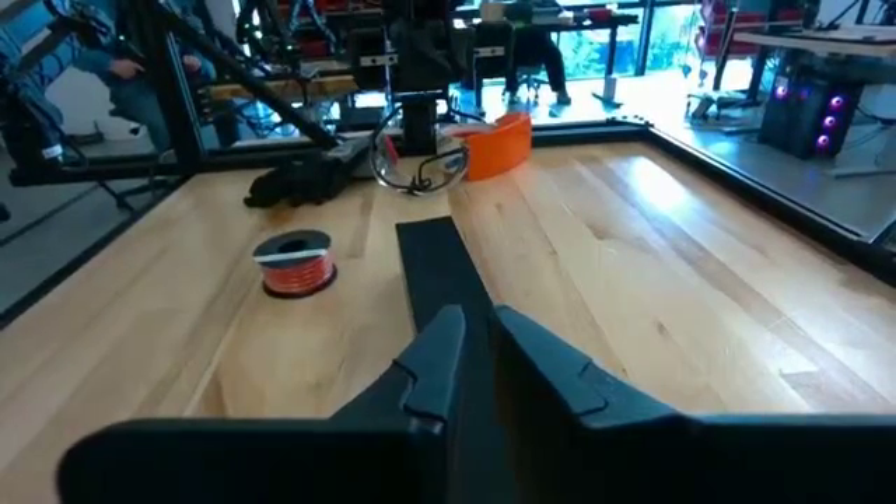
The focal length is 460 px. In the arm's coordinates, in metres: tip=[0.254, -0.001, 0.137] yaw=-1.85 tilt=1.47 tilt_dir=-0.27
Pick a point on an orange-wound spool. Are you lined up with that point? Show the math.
Orange-wound spool: pixel (293, 263)
Where the gripper would land, going straight down: below the picture
Gap right in the picture: about -0.148 m
Gap up in the picture: about 0.253 m
Picture right, in the arm's axes = (cos(yaw), sin(yaw)) = (cos(-1.85), sin(-1.85)) = (-0.276, -0.961)
Picture up, in the arm's axes = (-sin(yaw), cos(yaw)) = (0.961, -0.276)
Move = gap right * picture right + gap up * picture up = -0.148 * (-0.276, -0.961) + 0.253 * (0.961, -0.276) = (0.284, 0.072) m
New position = tip + move = (0.254, -0.001) + (0.284, 0.072) = (0.538, 0.071) m
Length of the move = sqrt(0.284^2 + 0.072^2) = 0.293 m
Lined up (within 0.02 m)? 0.293 >= 0.02, so no
